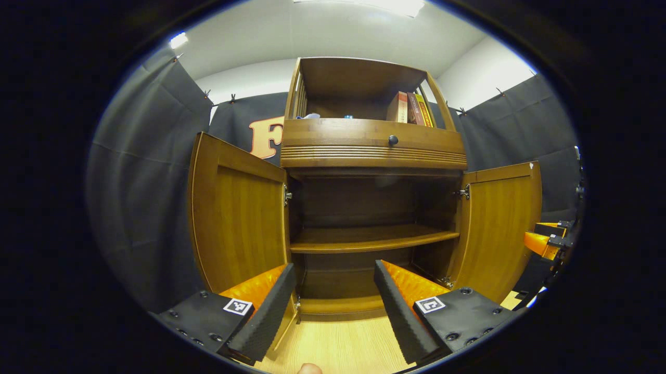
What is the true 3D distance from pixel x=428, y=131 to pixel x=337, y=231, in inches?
21.5 in.
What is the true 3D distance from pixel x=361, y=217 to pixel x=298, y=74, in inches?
33.4 in.
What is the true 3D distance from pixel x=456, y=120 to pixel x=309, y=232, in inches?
57.7 in.
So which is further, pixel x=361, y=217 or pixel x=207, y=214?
Pixel x=361, y=217.
